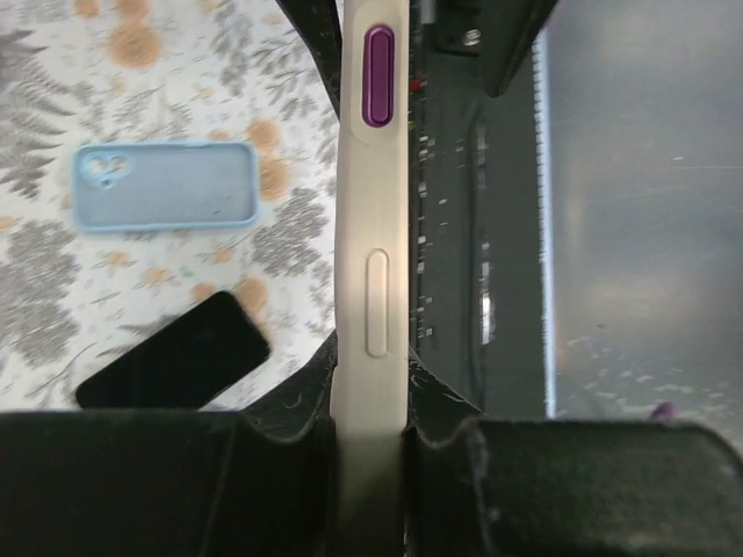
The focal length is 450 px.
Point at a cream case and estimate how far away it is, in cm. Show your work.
Position in the image: (163, 203)
Edges: (73, 189), (258, 181)
Size in pixels = sqrt((258 - 73)**2 + (189 - 181)**2) = 185 px
True size ~ 15.4 cm
Depth = focal length * true size / size in pixels = 450 * 15.4 / 185 = 37.5 cm
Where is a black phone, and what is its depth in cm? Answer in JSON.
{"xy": [175, 366], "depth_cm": 36.6}
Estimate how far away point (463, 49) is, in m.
0.446
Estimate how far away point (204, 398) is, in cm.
36.6
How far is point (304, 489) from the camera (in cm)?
6.4
